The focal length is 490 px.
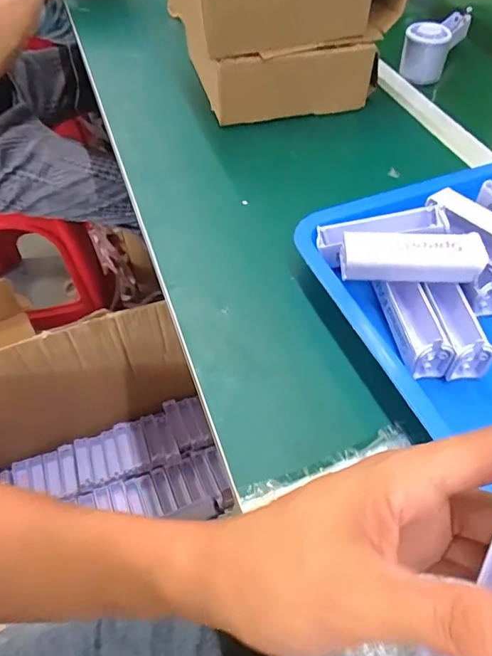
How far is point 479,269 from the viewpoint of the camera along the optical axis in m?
0.351

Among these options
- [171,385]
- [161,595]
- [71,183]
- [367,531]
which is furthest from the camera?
[171,385]

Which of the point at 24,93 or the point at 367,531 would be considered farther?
the point at 24,93

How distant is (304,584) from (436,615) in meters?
0.043

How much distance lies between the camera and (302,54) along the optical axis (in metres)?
0.529

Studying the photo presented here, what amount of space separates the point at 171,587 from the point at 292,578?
0.171 ft

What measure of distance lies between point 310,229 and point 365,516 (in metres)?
0.273

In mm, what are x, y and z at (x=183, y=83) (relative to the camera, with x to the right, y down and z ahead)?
(-84, -330, 656)

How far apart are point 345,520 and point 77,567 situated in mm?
141

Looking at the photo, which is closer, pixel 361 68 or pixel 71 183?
pixel 361 68

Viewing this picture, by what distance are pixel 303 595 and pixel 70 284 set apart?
135.1cm

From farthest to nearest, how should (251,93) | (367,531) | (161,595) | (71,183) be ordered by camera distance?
(71,183) → (251,93) → (161,595) → (367,531)

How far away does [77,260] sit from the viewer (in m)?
1.289

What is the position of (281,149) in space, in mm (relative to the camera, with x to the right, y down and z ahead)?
(42, -210, 570)

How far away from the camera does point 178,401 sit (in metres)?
1.018

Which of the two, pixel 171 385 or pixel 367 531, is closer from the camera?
pixel 367 531

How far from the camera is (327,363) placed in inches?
18.20

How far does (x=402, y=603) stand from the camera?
0.158 meters

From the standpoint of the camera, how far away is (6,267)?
57.66 inches

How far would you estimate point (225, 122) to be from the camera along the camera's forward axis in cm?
55.9

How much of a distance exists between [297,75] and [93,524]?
0.502 metres

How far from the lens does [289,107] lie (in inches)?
22.52

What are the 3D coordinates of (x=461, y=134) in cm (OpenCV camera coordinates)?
(31.3, -28.1, 69.7)
